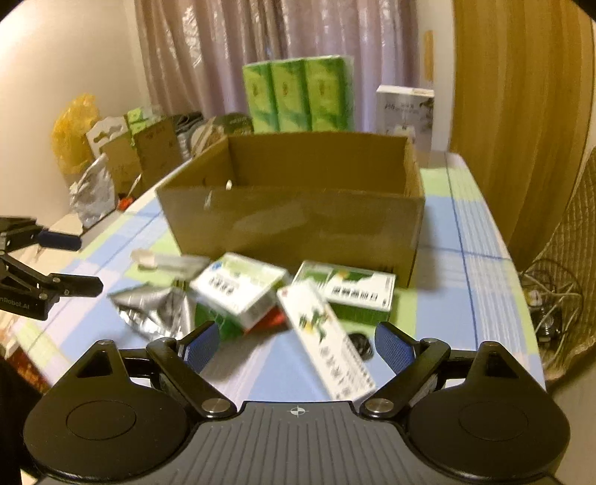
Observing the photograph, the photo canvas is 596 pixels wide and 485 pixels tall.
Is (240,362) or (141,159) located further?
(141,159)

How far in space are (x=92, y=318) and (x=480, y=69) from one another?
999 millimetres

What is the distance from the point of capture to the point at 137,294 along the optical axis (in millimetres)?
294

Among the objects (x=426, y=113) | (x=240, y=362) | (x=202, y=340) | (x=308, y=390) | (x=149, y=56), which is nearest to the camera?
(x=202, y=340)

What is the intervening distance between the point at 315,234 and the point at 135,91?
2140mm

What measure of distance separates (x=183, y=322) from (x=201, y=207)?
0.148 meters

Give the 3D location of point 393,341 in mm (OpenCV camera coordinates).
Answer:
(39, 35, 106)

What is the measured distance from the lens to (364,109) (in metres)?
1.380

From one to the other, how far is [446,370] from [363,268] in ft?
0.837

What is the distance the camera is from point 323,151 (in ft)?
1.494

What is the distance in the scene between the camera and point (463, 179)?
547mm

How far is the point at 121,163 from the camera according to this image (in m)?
1.133

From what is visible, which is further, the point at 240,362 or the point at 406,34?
the point at 406,34

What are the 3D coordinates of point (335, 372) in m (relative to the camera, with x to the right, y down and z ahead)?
(0.032, 0.096, 0.217)

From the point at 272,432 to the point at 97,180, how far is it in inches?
55.91

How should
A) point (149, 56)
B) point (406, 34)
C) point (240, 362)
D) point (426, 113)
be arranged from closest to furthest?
point (240, 362) → point (426, 113) → point (406, 34) → point (149, 56)

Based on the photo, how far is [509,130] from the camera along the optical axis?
562mm

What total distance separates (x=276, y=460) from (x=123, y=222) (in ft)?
2.117

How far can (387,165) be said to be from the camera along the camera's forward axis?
43.6cm

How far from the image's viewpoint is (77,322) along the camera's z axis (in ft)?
1.041

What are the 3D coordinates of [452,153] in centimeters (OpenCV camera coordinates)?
(44.6, -29.6, 67.2)

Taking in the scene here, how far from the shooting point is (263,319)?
0.291 meters

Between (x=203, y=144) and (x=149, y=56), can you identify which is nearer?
(x=203, y=144)
